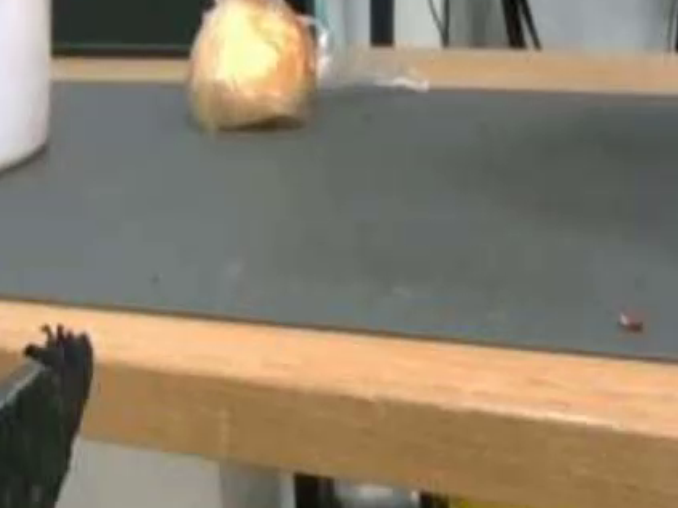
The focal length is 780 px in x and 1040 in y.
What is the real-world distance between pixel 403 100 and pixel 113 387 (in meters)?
0.368

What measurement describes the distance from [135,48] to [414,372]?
0.660 metres

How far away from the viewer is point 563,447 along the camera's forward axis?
0.223 m

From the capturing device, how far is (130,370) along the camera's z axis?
260mm

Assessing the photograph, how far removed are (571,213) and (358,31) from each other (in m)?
1.227

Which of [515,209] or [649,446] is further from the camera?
[515,209]

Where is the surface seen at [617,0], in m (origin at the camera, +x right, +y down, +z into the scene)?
(1.009, -0.682, 2.872)

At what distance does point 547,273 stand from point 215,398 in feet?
0.437

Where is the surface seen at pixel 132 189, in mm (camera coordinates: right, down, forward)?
(-107, -25, 415)

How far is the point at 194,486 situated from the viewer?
1.100m

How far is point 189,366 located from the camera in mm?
256

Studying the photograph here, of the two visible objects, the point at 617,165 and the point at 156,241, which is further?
the point at 617,165

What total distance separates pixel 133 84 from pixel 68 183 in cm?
26.1

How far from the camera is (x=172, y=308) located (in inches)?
11.36

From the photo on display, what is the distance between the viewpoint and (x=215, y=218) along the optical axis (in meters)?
0.370

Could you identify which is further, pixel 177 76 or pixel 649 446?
pixel 177 76

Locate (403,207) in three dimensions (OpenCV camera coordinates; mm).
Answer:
(31, -16, 375)

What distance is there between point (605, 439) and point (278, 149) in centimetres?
29.2

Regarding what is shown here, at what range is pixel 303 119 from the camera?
519mm

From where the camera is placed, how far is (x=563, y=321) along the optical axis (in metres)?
0.269

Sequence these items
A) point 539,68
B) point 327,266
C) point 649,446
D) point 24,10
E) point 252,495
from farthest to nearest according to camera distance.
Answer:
point 252,495 > point 539,68 > point 24,10 > point 327,266 > point 649,446

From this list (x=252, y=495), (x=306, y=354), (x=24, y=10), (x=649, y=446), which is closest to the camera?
(x=649, y=446)

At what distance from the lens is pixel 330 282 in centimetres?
30.3
